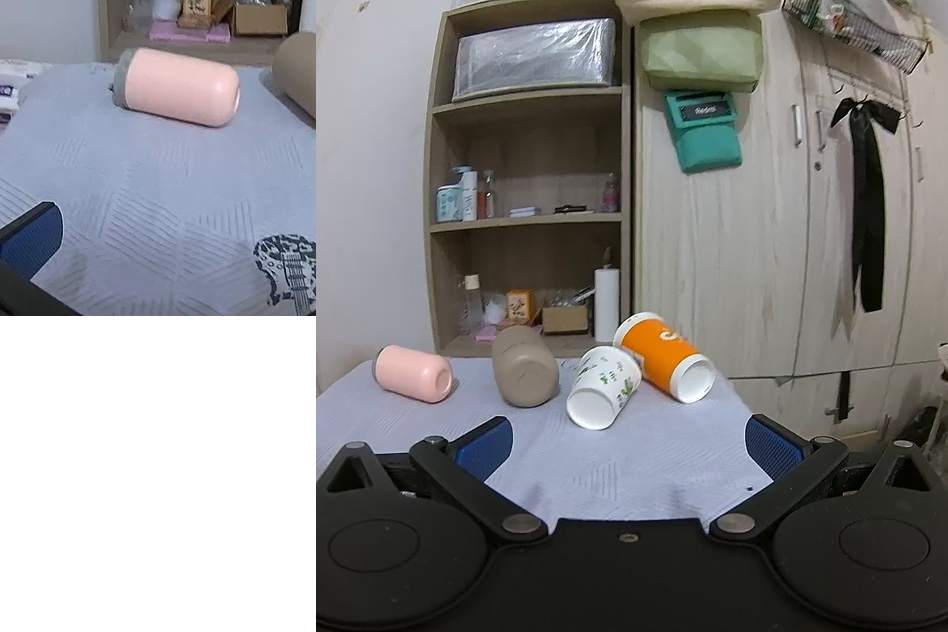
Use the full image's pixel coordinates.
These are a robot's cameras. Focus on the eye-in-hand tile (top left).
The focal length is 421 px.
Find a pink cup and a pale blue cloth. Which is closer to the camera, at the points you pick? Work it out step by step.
Pink cup: at (177, 94), depth ~ 39.0 cm
Pale blue cloth: at (186, 176), depth ~ 33.3 cm
Comparison: 33.3 < 39.0
Answer: pale blue cloth
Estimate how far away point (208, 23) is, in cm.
91.0
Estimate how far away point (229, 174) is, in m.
0.34
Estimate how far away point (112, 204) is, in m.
0.30
